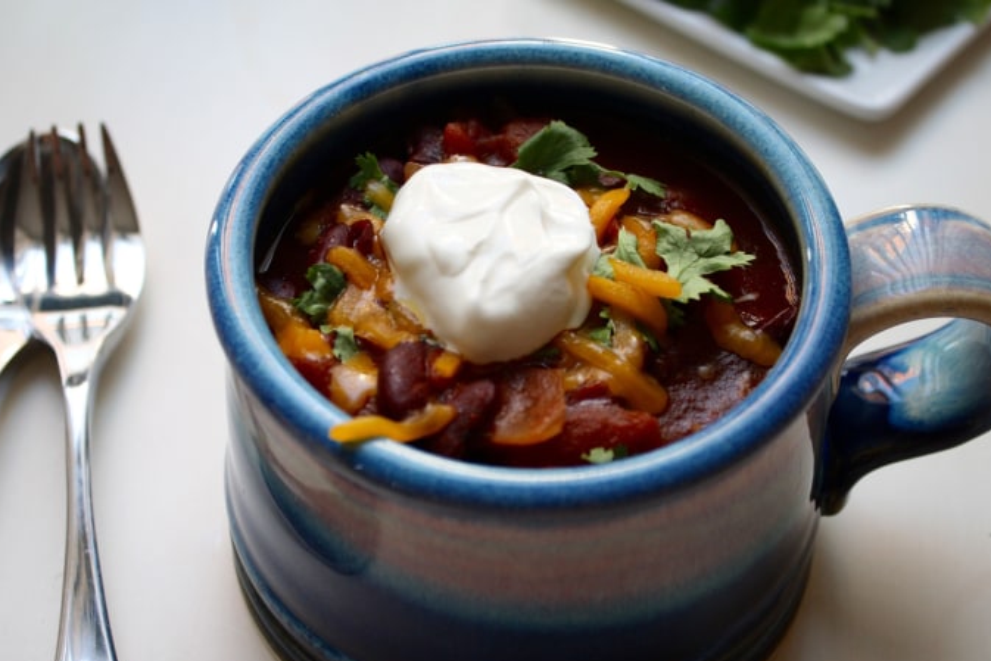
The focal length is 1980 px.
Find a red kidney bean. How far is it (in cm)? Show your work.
Location: (404, 380)
Endpoints: (395, 417), (413, 342)
Size in pixels = sqrt((413 - 395)**2 + (417 - 342)**2) = 77 px
Physical size ~ 1.3 cm
Depth = focal length * physical size / size in pixels = 1980 * 1.3 / 77 = 33.4 cm
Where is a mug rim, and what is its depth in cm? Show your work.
Location: (563, 480)
Endpoints: (209, 277), (845, 304)
Size in pixels = sqrt((845 - 209)**2 + (304 - 277)**2) = 637 px
Physical size ~ 11.0 cm
Depth = focal length * physical size / size in pixels = 1980 * 11.0 / 637 = 34.2 cm
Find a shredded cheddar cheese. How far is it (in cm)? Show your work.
Location: (393, 427)
Endpoints: (330, 435), (457, 412)
Size in pixels = sqrt((457 - 330)**2 + (435 - 412)**2) = 129 px
Physical size ~ 2.2 cm
Depth = focal length * physical size / size in pixels = 1980 * 2.2 / 129 = 33.8 cm
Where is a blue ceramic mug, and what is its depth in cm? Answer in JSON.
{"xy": [619, 535], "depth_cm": 32.6}
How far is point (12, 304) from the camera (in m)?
0.44
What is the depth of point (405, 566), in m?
0.34
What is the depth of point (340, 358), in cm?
35.7
